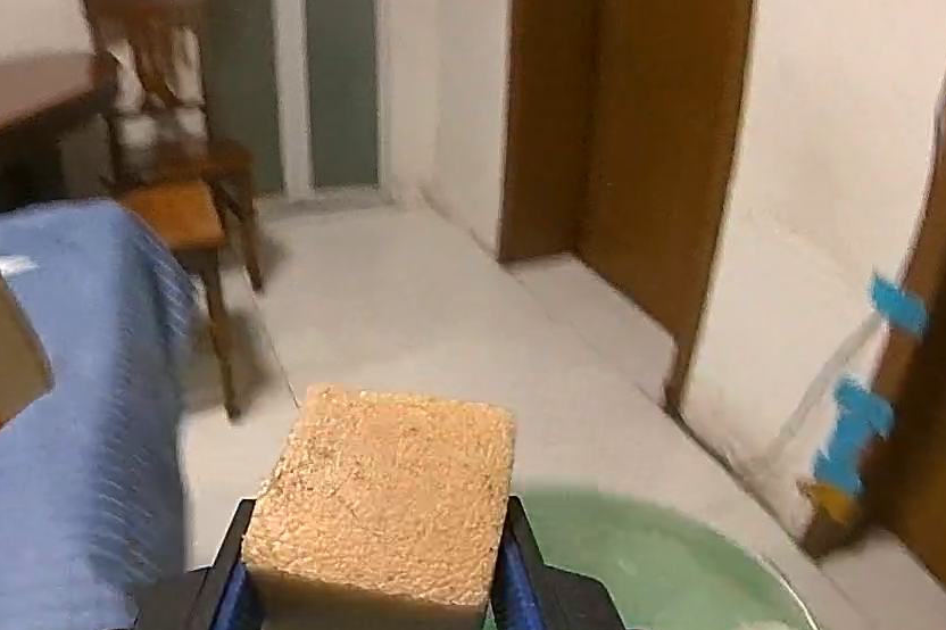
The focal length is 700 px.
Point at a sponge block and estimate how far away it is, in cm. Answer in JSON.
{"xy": [387, 529], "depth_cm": 10.3}
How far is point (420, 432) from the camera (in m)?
0.117
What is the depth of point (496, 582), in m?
0.103
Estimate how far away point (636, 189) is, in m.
1.895
